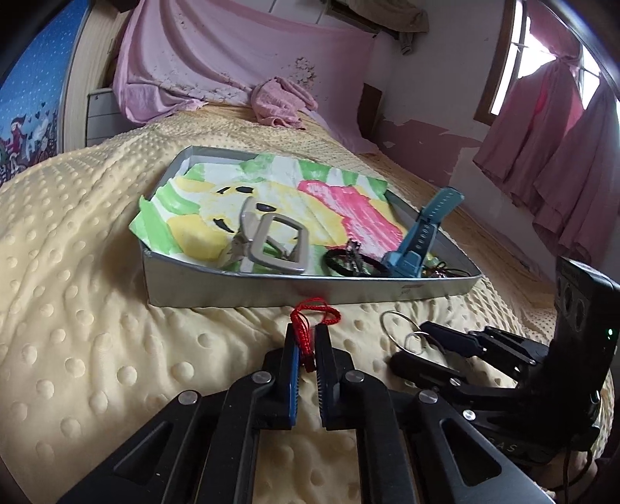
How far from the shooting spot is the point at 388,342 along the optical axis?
0.151 metres

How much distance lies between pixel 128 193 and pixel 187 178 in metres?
0.078

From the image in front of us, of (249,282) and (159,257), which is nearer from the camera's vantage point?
(159,257)

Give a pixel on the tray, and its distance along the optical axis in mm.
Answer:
[271,295], 131 mm

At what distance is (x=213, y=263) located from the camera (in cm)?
15.4

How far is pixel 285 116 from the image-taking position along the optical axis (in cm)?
90.0

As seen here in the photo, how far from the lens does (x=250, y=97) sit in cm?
98.6

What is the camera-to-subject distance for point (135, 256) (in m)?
0.130

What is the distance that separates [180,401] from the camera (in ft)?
0.200

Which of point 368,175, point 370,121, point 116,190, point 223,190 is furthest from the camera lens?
point 370,121

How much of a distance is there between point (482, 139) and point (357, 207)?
3.629ft

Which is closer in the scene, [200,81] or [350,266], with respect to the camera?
[350,266]

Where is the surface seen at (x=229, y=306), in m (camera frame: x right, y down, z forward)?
(-0.043, 0.020, 0.127)

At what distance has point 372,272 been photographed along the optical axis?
20.7cm

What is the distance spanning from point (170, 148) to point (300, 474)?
398mm

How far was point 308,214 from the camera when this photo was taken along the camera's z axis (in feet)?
0.884

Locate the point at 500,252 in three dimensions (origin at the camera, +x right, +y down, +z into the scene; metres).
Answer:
(0.752, -0.068, 0.695)

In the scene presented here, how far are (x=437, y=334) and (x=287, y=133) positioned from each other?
0.835 metres
